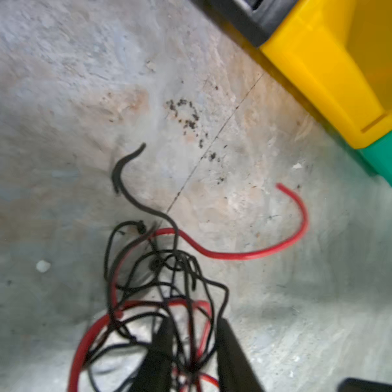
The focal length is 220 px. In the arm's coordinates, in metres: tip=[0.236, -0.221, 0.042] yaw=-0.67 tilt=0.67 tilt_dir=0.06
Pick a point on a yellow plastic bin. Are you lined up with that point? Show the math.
Yellow plastic bin: at (326, 68)
Where the gripper would land if lowered straight down: (159, 296)
Offset right in the image ≈ 0.090 m
Offset up in the image ≈ 0.123 m
Image right, in the arm's axes = (cos(yaw), sin(yaw)) = (cos(-0.67), sin(-0.67)) = (0.784, -0.621)
Image up, in the arm's axes = (-sin(yaw), cos(yaw)) = (0.621, 0.784)
Move = offset right * image right + offset up * image up = 0.090 * (0.784, -0.621) + 0.123 * (0.621, 0.784) = (0.147, 0.041) m
Target = tip + move = (0.236, -0.221) + (0.147, 0.041) = (0.383, -0.180) m
Length of the move = sqrt(0.147^2 + 0.041^2) = 0.153 m
Lined up (within 0.02 m)? 0.153 >= 0.02, so no
